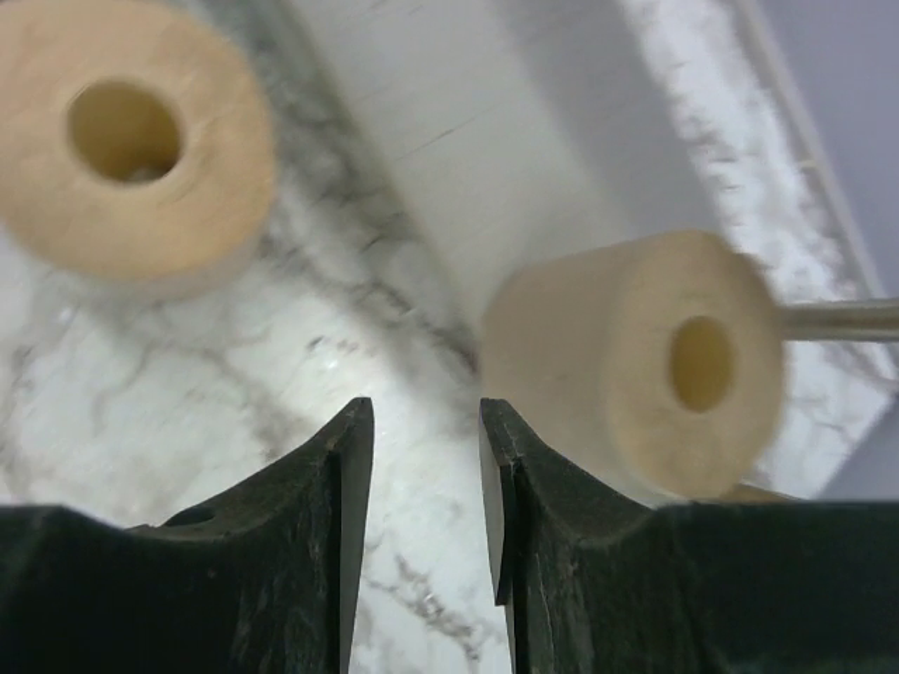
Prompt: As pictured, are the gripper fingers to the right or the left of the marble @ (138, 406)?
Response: right

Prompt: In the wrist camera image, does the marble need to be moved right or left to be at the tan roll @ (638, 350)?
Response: right

